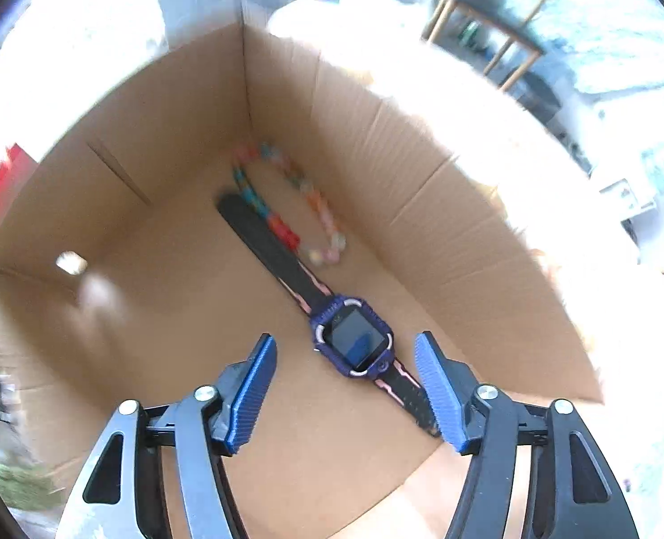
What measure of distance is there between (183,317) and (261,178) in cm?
11.4

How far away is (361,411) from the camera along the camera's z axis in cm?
16.7

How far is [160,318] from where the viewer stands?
162mm

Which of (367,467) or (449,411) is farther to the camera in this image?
(367,467)

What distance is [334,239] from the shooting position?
19.0 cm

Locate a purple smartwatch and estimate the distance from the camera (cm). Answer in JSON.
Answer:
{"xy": [354, 337], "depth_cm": 16.5}

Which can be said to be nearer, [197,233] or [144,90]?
[144,90]

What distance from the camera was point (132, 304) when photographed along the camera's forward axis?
161mm

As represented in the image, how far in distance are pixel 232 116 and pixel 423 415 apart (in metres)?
0.272

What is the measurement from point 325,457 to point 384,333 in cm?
9.7

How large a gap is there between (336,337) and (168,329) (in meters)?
0.115

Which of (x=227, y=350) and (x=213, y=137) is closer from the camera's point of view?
(x=227, y=350)

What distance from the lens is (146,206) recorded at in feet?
0.584

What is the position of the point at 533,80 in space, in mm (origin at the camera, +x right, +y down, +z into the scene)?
(919, -888, 782)

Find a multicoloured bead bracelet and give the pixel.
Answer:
[291, 205]

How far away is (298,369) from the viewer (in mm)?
168

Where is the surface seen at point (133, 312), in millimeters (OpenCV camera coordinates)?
(-144, 30, 159)

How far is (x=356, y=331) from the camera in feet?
0.545

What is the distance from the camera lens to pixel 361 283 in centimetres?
18.6
